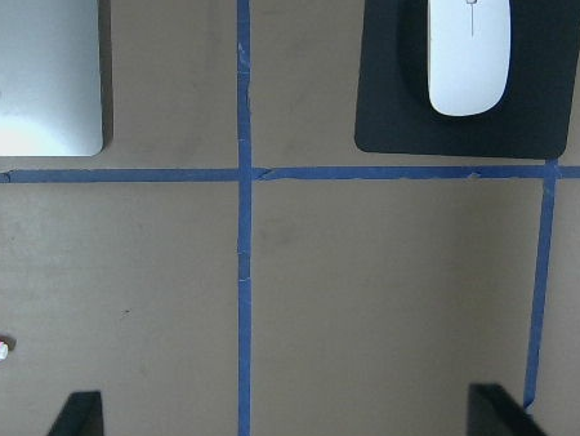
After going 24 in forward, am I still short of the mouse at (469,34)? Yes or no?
no
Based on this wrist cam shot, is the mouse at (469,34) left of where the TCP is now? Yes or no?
no
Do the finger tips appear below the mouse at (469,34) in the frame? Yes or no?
yes
